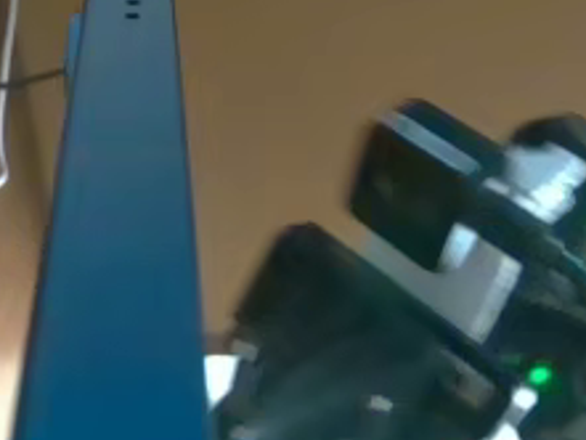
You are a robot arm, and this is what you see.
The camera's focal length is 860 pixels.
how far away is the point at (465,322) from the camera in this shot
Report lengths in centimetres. about 31.7 centimetres
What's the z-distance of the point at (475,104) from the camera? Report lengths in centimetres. about 93.1 centimetres
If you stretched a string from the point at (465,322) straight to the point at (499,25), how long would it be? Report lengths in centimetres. about 64.3 centimetres
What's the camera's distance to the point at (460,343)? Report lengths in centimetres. about 29.8 centimetres
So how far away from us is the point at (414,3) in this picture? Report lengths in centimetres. about 89.0 centimetres
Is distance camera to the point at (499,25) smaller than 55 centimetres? no
